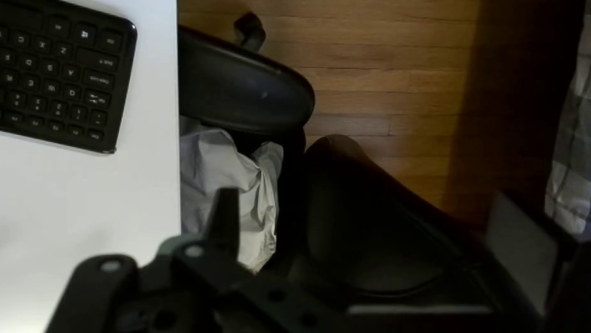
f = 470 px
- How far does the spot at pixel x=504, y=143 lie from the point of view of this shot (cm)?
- I'd say 143.3 cm.
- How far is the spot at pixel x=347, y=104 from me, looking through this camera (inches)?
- About 50.6 in.
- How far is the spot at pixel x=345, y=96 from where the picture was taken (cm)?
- That's 127.5 cm.
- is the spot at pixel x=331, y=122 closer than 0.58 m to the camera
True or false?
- false
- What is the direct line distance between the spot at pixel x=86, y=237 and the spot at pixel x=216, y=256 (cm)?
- It comes to 47.0 cm.
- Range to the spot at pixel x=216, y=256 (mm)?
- Somewhere near 113 mm.
